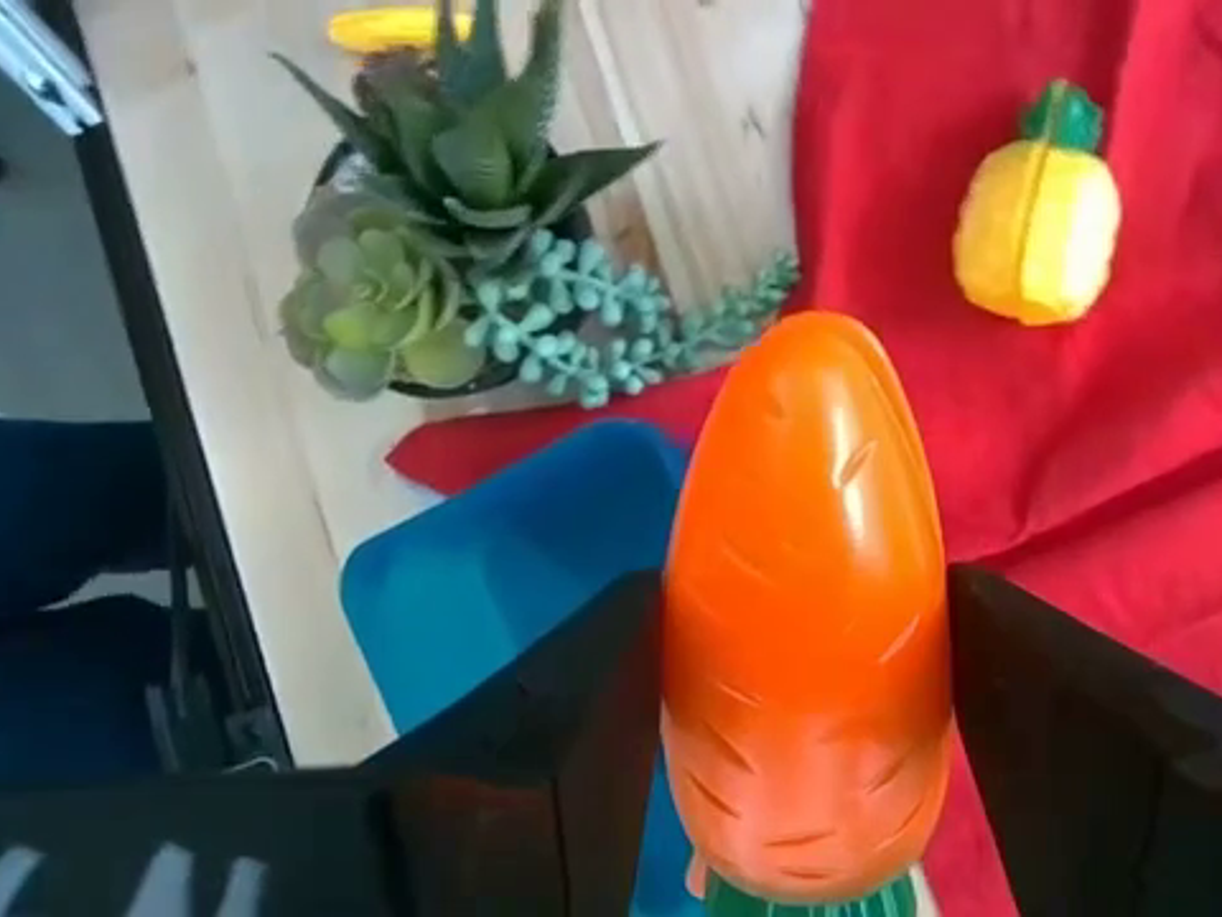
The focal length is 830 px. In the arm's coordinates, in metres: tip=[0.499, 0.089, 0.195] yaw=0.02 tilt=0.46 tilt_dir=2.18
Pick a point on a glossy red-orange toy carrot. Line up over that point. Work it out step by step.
Glossy red-orange toy carrot: pixel (805, 599)
Where the gripper would land: (815, 599)
Gap right in the picture ≈ 0.002 m
Gap up in the picture ≈ 0.004 m
Picture right, in the arm's axes = (cos(yaw), sin(yaw)) = (cos(0.02), sin(0.02)) = (1.000, 0.020)
Picture up, in the arm's axes = (-sin(yaw), cos(yaw)) = (-0.020, 1.000)
Move = gap right × picture right + gap up × picture up = 0.002 × (1.000, 0.020) + 0.004 × (-0.020, 1.000) = (0.002, 0.004) m
Goal = tip + move = (0.499, 0.089) + (0.002, 0.004) = (0.501, 0.093) m
Length of the move = √(0.002² + 0.004²) = 0.004 m
Lined up before moving (within 0.02 m)? 0.004 < 0.02, so yes
